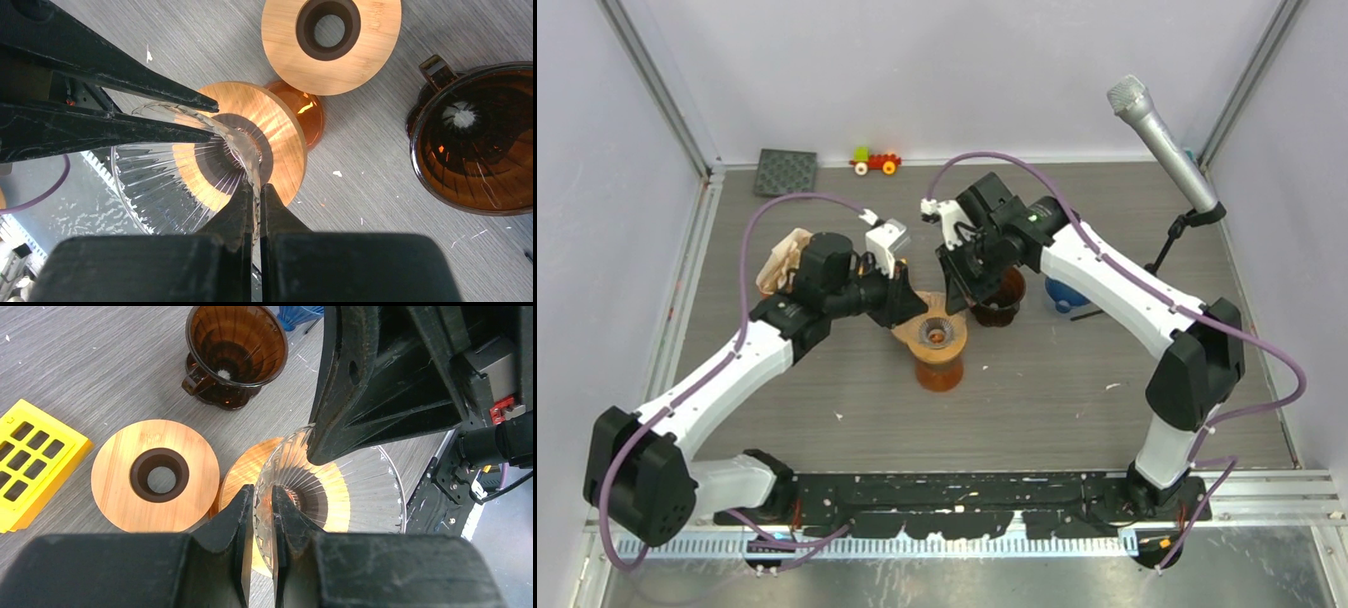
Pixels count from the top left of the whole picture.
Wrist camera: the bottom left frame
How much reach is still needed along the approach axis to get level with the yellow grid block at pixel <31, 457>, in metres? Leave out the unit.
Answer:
0.069
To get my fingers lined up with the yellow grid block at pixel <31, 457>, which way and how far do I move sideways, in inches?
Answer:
left 8.0
